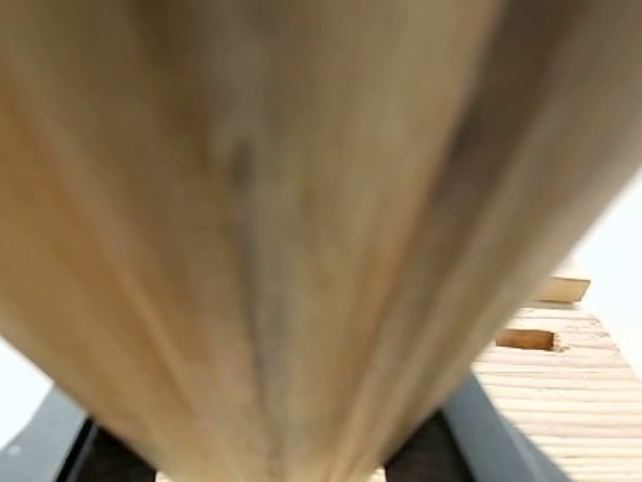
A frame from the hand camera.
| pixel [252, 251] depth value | 46 millimetres |
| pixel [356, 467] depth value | 75 millimetres |
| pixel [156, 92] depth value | 37 millimetres |
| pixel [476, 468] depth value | 57 millimetres |
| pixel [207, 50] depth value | 36 millimetres |
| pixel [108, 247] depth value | 44 millimetres |
